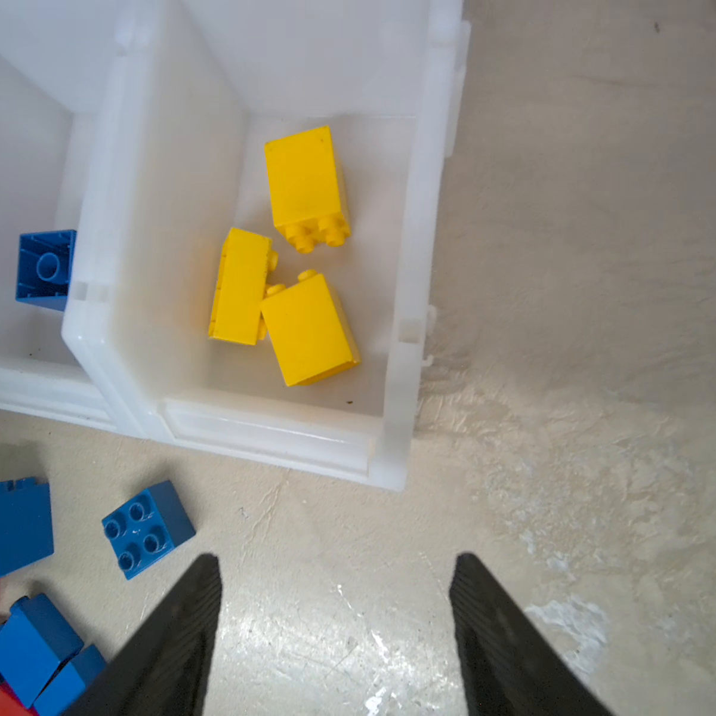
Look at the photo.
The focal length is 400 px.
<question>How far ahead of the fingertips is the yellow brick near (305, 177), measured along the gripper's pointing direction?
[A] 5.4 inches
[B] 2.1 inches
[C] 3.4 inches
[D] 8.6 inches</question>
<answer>A</answer>
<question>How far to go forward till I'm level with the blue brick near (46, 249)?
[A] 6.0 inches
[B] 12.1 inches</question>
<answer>A</answer>
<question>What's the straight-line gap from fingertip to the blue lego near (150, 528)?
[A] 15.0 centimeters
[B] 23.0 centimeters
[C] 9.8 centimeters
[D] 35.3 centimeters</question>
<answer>A</answer>
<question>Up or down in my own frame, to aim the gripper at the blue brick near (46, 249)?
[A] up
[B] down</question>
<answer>A</answer>
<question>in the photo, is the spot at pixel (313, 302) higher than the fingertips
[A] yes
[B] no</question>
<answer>A</answer>
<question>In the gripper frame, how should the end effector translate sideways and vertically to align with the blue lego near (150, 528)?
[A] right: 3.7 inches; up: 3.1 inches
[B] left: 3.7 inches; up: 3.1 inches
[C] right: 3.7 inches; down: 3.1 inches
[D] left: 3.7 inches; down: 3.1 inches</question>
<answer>D</answer>
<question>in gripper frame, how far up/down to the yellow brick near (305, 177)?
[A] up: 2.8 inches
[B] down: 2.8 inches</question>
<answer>A</answer>
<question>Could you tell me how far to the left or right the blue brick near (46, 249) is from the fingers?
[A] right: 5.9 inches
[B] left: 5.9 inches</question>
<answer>B</answer>
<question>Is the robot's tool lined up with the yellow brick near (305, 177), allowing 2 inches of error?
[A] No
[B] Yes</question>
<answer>A</answer>
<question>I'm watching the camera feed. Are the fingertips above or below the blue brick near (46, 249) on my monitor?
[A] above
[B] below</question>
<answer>B</answer>
